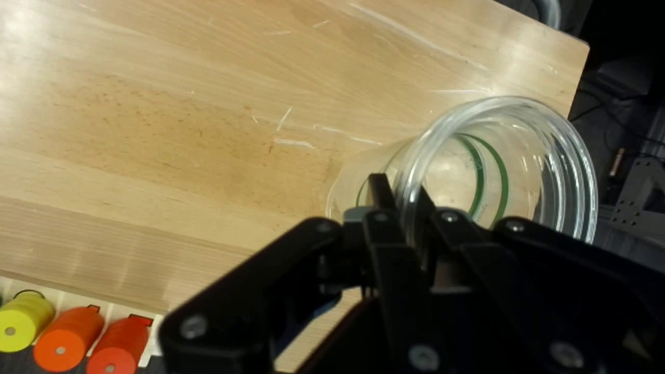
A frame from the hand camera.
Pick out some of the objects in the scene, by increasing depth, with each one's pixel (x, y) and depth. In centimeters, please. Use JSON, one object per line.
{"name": "orange cylinder", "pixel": [64, 344], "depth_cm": 29.7}
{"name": "orange cylinder", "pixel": [120, 349], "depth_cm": 29.9}
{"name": "yellow cylinder", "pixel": [25, 317], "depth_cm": 30.6}
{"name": "gray metal bracket", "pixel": [628, 215], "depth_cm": 155.4}

